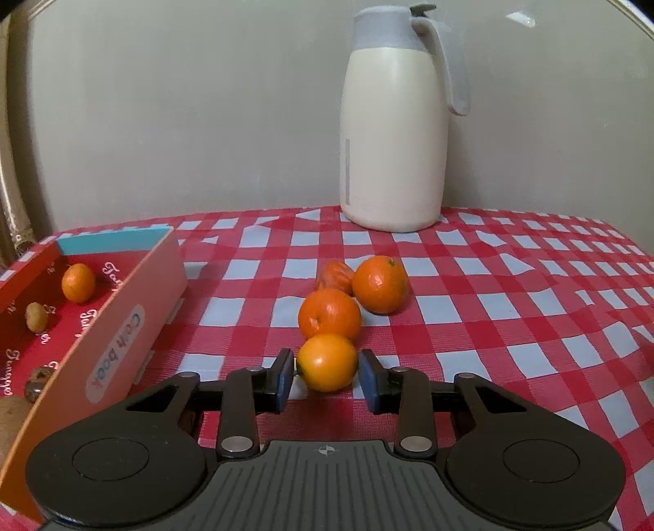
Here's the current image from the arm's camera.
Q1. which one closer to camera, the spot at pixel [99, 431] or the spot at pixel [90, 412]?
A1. Between the spot at pixel [99, 431] and the spot at pixel [90, 412], the one that comes first in depth is the spot at pixel [99, 431].

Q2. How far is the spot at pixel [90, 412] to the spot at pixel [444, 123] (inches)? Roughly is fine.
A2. The distance from the spot at pixel [90, 412] to the spot at pixel [444, 123] is 15 inches.

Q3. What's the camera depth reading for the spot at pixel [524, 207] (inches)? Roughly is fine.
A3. The spot at pixel [524, 207] appears at a camera distance of 18 inches.

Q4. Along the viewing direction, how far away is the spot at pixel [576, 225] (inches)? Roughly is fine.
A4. The range from the camera to the spot at pixel [576, 225] is 15 inches.

